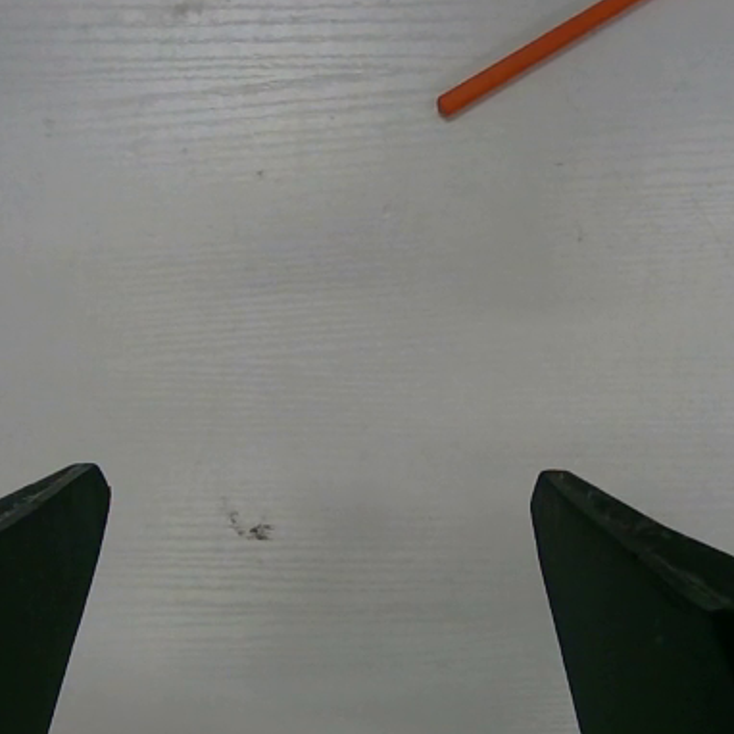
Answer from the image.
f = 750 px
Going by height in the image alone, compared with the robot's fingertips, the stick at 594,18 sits higher.
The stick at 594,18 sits 19.0 centimeters from the gripper's fingertips.
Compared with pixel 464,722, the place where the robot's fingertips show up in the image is higher.
